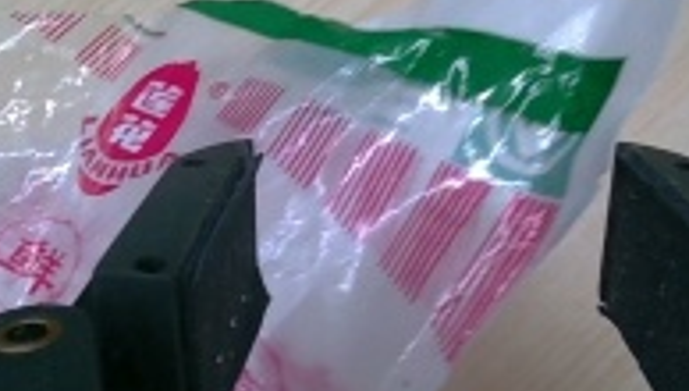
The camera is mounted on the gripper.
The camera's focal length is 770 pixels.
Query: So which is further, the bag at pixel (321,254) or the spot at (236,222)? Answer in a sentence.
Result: The bag at pixel (321,254) lies farther out.
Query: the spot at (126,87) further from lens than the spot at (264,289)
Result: yes
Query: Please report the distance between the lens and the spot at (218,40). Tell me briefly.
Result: Depth: 14.6 cm.
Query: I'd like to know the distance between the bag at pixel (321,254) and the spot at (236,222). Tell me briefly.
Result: Approximately 2.9 cm.
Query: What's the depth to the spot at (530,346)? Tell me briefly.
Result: About 15.1 cm from the camera.
